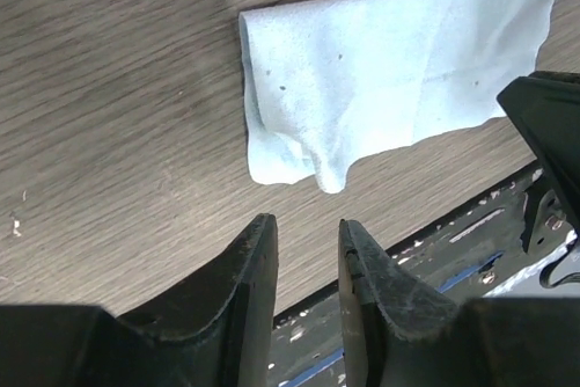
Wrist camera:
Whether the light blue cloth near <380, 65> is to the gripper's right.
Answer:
yep
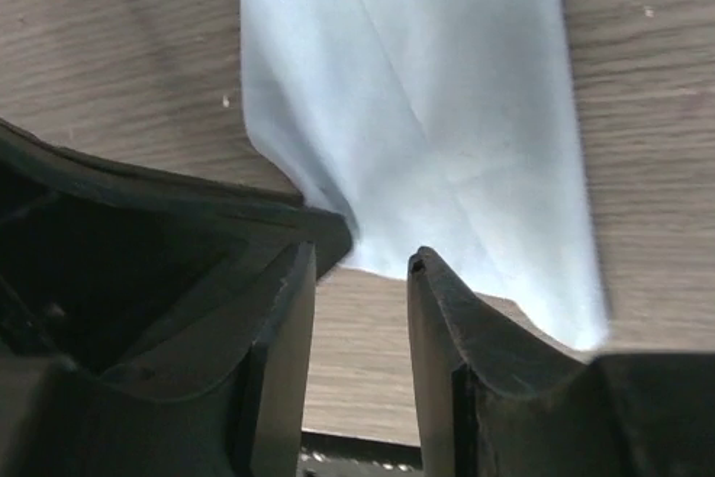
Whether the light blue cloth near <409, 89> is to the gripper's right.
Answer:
yep
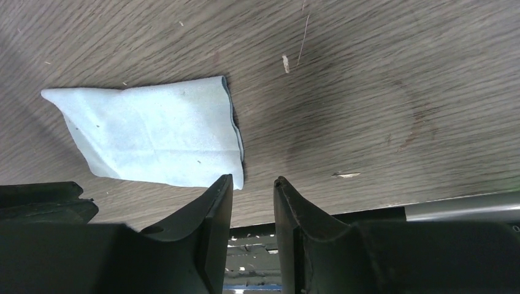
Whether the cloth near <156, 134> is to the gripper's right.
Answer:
nope
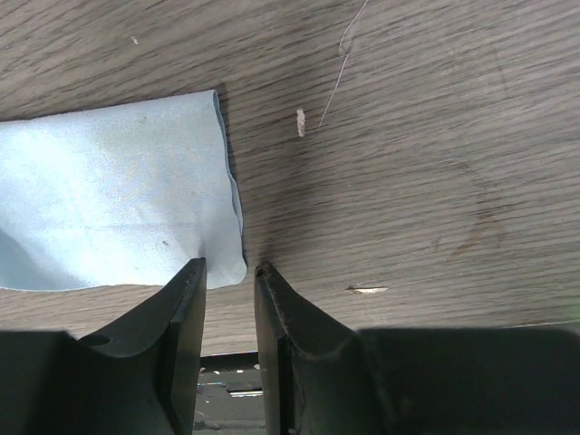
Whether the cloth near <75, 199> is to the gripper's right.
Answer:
nope
